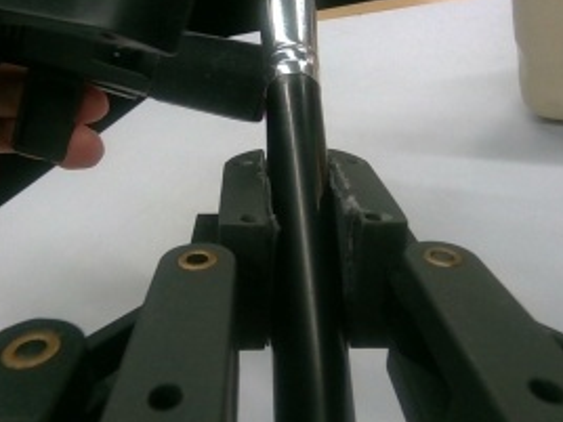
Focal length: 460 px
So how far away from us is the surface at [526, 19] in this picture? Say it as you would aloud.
Twenty centimetres.
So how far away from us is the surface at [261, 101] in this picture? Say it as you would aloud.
Fourteen centimetres.
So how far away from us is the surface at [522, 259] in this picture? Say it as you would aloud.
Eighteen centimetres.
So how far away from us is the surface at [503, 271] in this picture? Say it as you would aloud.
Eighteen centimetres.
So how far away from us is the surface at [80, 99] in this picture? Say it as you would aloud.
Sixteen centimetres.
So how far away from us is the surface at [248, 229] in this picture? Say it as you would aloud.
Eight centimetres.
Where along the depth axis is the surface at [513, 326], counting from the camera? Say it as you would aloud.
Six centimetres.
